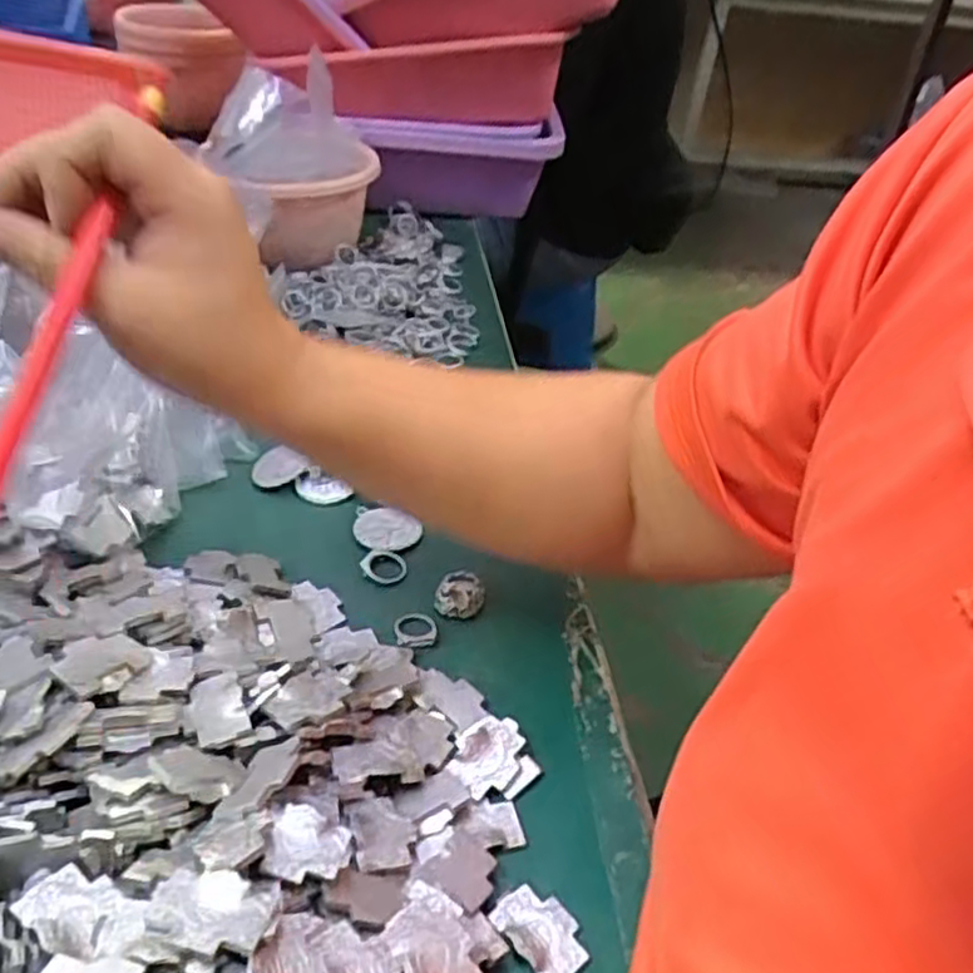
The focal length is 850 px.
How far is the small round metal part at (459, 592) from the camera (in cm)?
44.2
